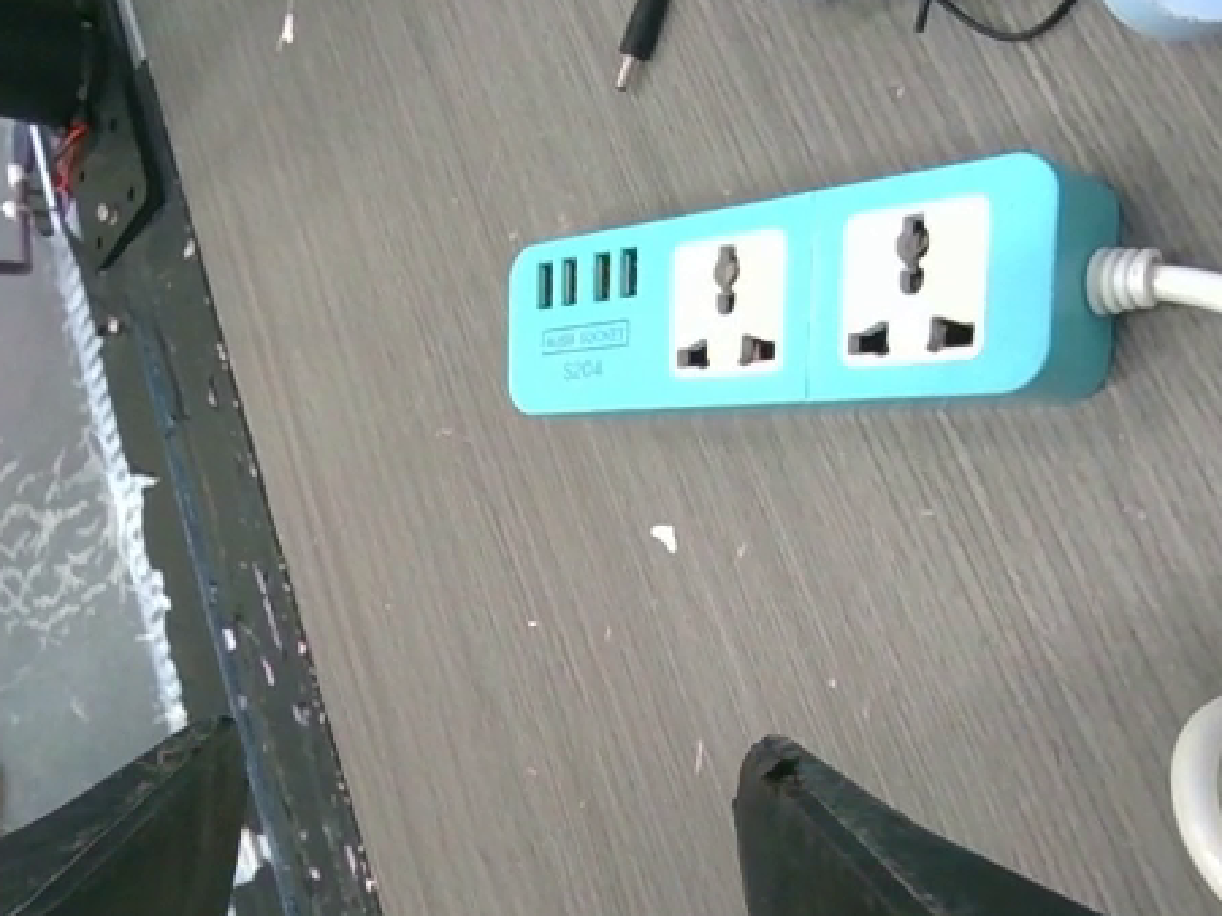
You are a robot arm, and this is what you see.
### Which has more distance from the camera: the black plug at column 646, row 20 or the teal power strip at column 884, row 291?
the black plug

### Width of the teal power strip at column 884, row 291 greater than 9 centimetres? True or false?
false

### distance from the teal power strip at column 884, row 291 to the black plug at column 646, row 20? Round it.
about 5 inches

